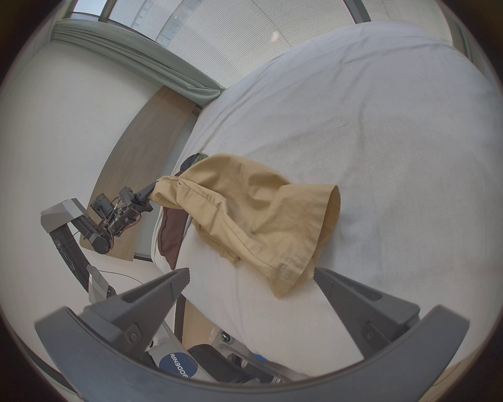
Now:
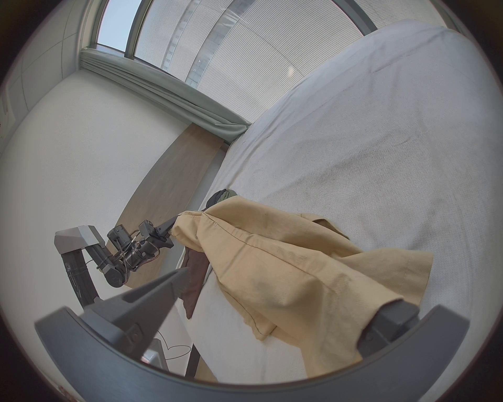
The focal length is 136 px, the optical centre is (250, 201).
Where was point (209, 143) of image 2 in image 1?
[181, 106]
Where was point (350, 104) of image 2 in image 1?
[313, 88]
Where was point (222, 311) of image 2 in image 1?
[202, 253]
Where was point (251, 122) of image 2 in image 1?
[225, 87]
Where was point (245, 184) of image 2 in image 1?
[217, 149]
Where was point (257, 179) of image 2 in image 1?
[228, 144]
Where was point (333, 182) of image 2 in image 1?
[285, 150]
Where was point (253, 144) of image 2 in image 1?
[226, 111]
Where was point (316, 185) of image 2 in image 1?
[273, 152]
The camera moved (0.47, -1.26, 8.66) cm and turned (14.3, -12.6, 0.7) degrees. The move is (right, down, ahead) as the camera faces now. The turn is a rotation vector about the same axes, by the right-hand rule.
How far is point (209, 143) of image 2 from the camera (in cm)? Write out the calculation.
In image 1: (181, 106)
Lens distortion: too large to triangulate
Depth ≈ 126.7 cm
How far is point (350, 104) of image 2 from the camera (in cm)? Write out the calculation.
In image 1: (313, 88)
Lens distortion: too large to triangulate
Depth ≈ 24.6 cm
